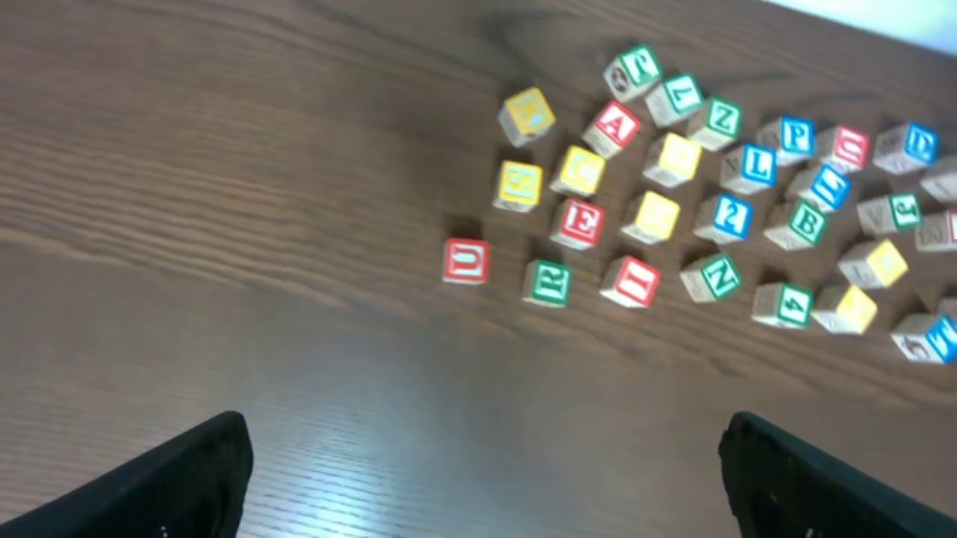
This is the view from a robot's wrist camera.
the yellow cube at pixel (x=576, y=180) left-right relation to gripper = Right
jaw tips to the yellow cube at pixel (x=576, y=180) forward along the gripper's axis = 29.7 cm
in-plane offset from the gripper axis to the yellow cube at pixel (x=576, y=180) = 7.3 cm to the right, 3.1 cm down
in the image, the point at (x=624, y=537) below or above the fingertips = Below
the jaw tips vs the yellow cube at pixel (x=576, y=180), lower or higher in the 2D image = Lower
